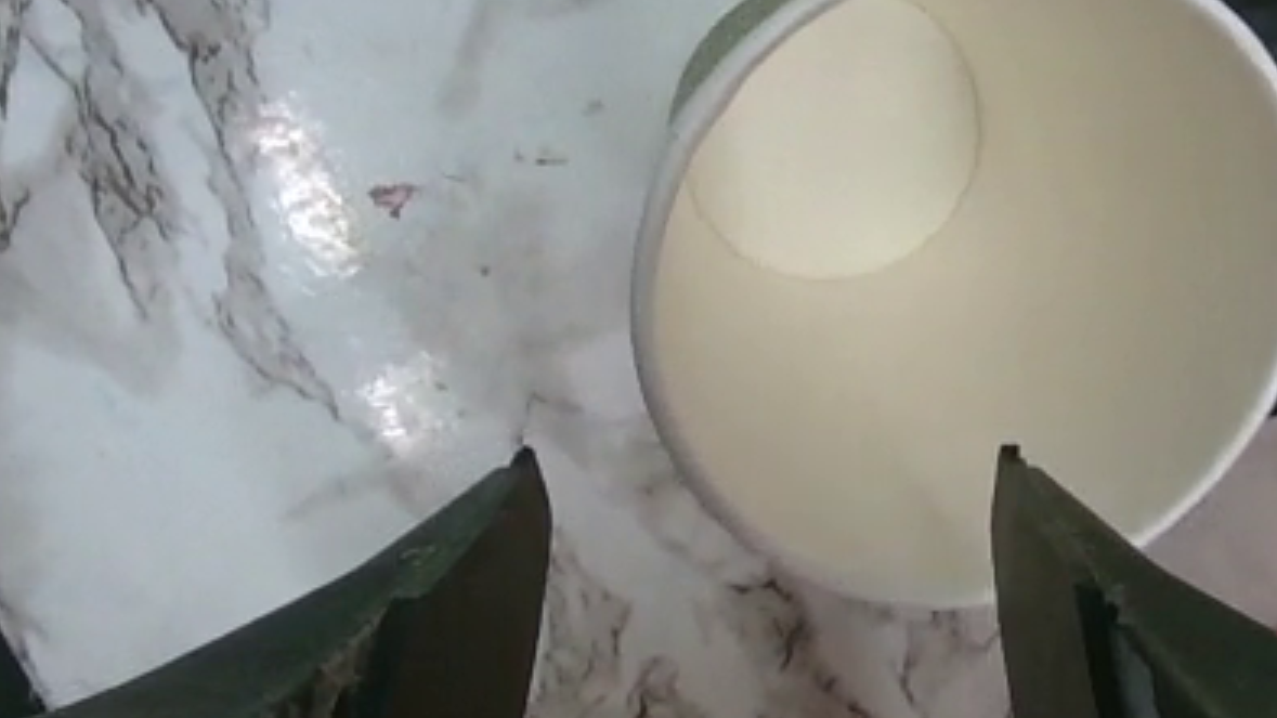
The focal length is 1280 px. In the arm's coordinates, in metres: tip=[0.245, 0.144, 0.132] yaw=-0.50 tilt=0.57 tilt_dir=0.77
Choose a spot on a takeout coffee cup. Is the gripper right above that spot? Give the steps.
Takeout coffee cup: at (973, 261)
Where the gripper would land: (742, 433)
Offset right in the picture ≈ 0.057 m
Offset up in the picture ≈ -0.002 m
Picture right, in the arm's axes = (cos(yaw), sin(yaw)) = (cos(-0.50), sin(-0.50)) = (0.878, -0.479)
Picture up, in the arm's axes = (-sin(yaw), cos(yaw)) = (0.479, 0.878)
Move = offset right × picture right + offset up × picture up = 0.057 × (0.878, -0.479) + (-0.002) × (0.479, 0.878) = (0.049, -0.029) m
New position = tip + move = (0.245, 0.144) + (0.049, -0.029) = (0.294, 0.115) m
Length of the move = √(0.049² + (-0.029)²) = 0.057 m
Lined up (within 0.02 m)? 0.057 ≥ 0.02, so no
